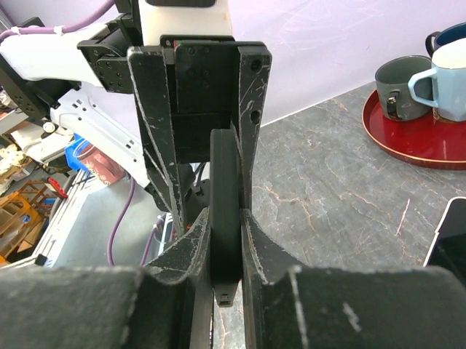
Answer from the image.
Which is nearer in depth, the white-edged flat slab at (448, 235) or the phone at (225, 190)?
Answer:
The phone
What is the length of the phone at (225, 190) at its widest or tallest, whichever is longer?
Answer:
84 millimeters
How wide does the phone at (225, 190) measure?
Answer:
12 millimeters
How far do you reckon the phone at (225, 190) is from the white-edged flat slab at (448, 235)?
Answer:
374 millimeters
